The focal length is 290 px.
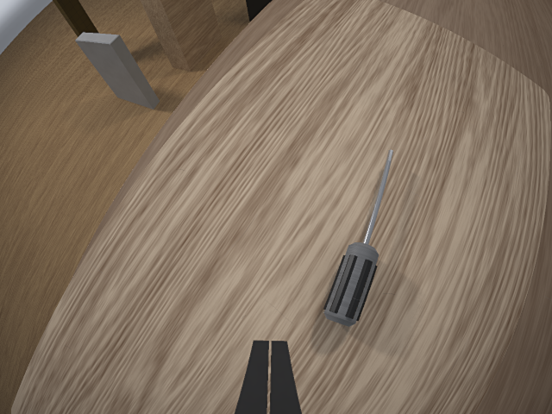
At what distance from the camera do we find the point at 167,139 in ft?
0.775

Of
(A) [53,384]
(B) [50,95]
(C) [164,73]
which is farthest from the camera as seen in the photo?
(B) [50,95]

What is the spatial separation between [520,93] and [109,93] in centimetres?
194.6

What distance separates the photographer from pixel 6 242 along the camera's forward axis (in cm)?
124.6

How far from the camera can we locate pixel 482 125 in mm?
219

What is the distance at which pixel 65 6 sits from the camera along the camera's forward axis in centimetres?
105.4

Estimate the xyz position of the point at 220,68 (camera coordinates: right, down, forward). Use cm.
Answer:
(-5.4, -13.6, 26.0)

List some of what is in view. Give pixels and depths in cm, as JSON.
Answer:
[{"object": "screwdriver", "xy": [356, 271], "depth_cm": 16.7}]

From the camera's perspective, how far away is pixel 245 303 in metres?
0.186

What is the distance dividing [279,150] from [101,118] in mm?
1691

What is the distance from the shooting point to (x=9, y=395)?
3.025 ft

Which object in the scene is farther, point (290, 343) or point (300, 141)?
point (300, 141)

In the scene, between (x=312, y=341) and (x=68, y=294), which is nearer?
(x=312, y=341)

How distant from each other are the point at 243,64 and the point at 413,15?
0.225 m

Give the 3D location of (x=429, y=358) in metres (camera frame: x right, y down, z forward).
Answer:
(0.107, 0.104, 0.162)

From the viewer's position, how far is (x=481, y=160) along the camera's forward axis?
0.208 m

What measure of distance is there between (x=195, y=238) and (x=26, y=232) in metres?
1.756

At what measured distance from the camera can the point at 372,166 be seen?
0.213 meters
